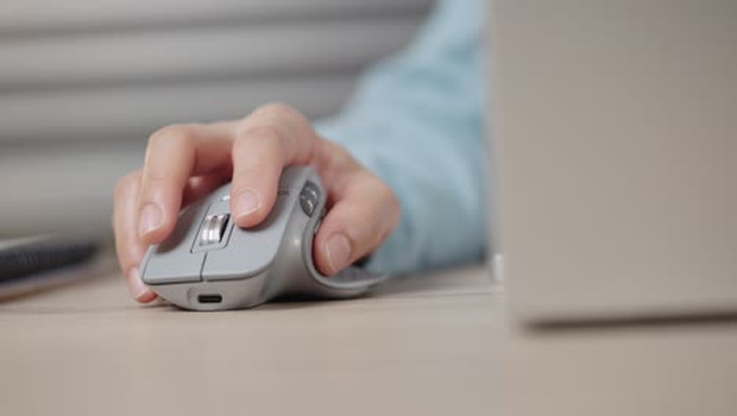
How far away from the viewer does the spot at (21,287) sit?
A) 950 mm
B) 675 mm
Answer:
B)
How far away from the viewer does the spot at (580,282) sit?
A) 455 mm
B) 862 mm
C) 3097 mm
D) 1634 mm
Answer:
A)
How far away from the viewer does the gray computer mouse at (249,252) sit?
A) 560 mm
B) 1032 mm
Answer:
A)
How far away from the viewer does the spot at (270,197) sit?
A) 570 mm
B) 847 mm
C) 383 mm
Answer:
A)
